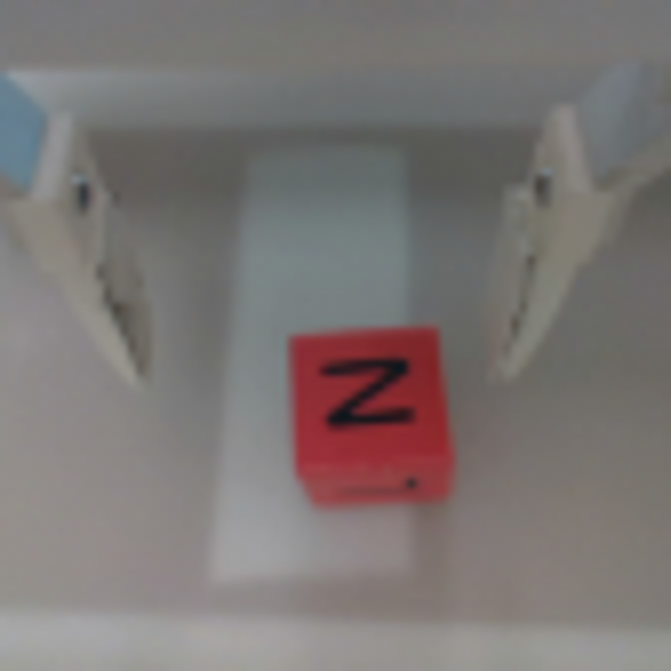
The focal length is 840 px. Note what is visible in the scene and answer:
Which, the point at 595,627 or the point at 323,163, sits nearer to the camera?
the point at 595,627

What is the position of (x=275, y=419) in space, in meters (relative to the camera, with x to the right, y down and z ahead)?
(-0.018, 0.022, 0.227)

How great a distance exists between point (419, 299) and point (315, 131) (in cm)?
7.1

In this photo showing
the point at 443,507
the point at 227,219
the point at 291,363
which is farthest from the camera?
the point at 227,219

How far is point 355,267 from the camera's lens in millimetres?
247

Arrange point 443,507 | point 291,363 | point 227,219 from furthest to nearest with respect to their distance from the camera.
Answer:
point 227,219 > point 443,507 > point 291,363

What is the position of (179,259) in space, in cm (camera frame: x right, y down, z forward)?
(-4.9, -2.3, 25.1)

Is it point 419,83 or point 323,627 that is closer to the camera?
point 323,627

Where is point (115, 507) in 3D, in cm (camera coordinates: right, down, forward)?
(-5.9, 4.4, 21.7)

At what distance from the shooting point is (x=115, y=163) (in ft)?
0.887

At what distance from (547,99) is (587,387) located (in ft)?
0.341

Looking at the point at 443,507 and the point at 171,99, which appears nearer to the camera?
the point at 443,507

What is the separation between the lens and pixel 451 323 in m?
0.238

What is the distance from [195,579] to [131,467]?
0.035 meters

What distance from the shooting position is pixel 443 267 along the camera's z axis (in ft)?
0.809

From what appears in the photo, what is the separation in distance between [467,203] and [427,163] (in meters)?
0.020

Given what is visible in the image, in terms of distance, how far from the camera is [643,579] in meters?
0.203

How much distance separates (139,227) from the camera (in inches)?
10.15

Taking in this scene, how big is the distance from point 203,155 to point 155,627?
144mm

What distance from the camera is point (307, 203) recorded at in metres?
0.259

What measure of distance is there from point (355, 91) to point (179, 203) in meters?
0.071

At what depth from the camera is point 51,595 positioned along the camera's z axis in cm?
20.8

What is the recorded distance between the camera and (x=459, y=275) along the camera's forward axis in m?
0.245
